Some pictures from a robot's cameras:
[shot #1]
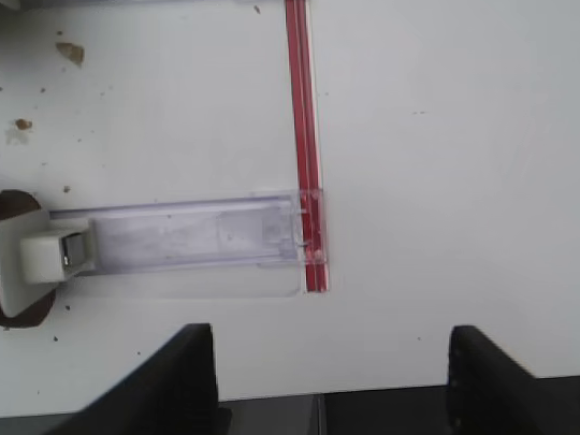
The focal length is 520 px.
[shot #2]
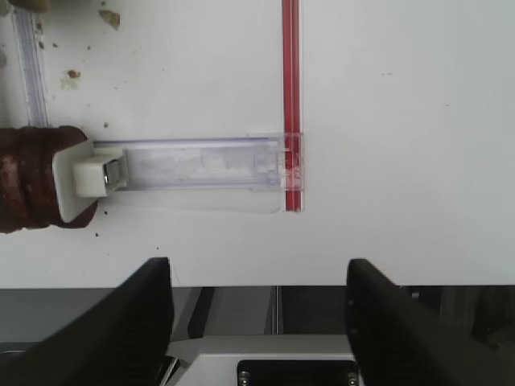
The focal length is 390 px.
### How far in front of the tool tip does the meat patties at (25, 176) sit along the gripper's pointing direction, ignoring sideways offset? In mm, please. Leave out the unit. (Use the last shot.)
98

